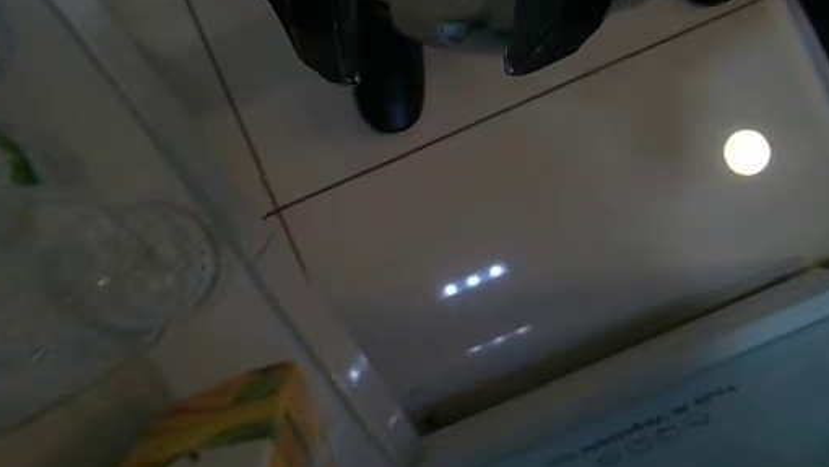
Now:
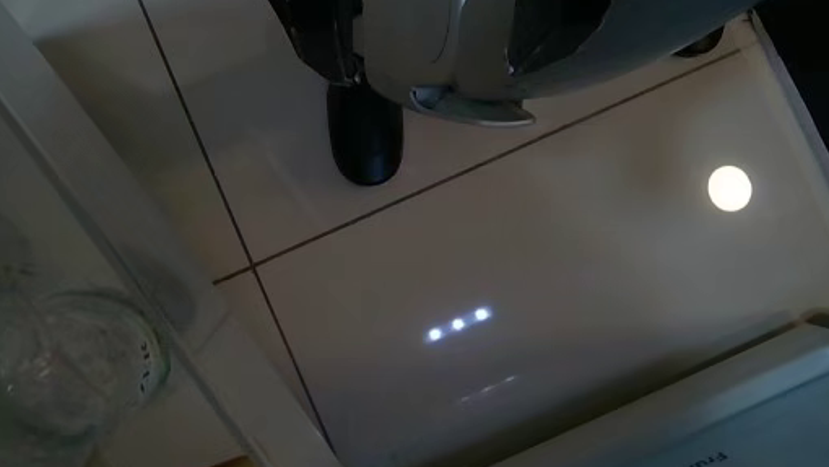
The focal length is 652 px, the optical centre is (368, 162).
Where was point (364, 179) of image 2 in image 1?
[387, 127]
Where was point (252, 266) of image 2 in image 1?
[277, 210]
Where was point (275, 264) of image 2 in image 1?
[300, 208]
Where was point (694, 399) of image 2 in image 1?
[706, 338]
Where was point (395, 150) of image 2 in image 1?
[417, 98]
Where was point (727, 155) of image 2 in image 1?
[745, 110]
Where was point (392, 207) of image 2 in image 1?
[413, 155]
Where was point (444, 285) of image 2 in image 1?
[464, 230]
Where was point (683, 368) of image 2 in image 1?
[696, 312]
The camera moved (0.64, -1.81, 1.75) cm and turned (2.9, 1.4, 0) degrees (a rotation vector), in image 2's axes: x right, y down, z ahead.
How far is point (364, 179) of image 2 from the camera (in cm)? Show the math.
In image 1: (387, 127)
Lens distortion: small
Without the rotation = (387, 127) rotated by (-2.9, -1.4, 0) degrees = (371, 160)
Parallax in y = 160 − 179 = -19 px
Pixels from centre = 160 − 162 = -2 px
Depth = (focal length × move down − pixels from centre × move ahead) / parallax = (652 × (-1.81) − (-2) × 1.75) / (-19) = (-1180.12 − (-3.5)) / (-19) = -1176.62 / (-19) = 61.9 cm
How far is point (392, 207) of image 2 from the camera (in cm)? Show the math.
In image 1: (413, 155)
Lens distortion: small
Without the rotation = (413, 155) rotated by (-2.9, -1.4, 0) degrees = (397, 188)
Parallax in y = 188 − 207 = -19 px
Pixels from centre = 188 − 162 = 26 px
Depth = (focal length × move down − pixels from centre × move ahead) / parallax = (652 × (-1.81) − 26 × 1.75) / (-19) = (-1180.12 − 45.5) / (-19) = -1225.62 / (-19) = 64.5 cm
